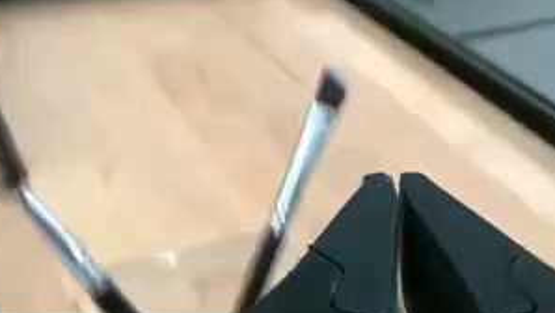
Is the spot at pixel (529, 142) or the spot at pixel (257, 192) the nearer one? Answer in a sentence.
In the comparison between the spot at pixel (529, 142) and the spot at pixel (257, 192), the closer to the camera is the spot at pixel (257, 192).
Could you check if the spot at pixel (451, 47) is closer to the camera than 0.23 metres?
No.
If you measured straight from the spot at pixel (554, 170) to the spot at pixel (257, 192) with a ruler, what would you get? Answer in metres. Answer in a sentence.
From the spot at pixel (554, 170) to the spot at pixel (257, 192) it is 0.188 metres.
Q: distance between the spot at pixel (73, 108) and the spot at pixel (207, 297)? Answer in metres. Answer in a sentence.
The straight-line distance between the spot at pixel (73, 108) and the spot at pixel (207, 297) is 0.161 metres.
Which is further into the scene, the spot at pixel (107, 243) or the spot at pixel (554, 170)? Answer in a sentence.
Between the spot at pixel (107, 243) and the spot at pixel (554, 170), the one lying at greater depth is the spot at pixel (554, 170).
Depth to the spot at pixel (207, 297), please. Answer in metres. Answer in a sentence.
From the lens, the spot at pixel (207, 297) is about 0.270 metres away.
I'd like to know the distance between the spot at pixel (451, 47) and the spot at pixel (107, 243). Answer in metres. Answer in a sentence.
From the spot at pixel (451, 47) to the spot at pixel (107, 243) it is 0.297 metres.
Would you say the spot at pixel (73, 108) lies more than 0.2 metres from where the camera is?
Yes.
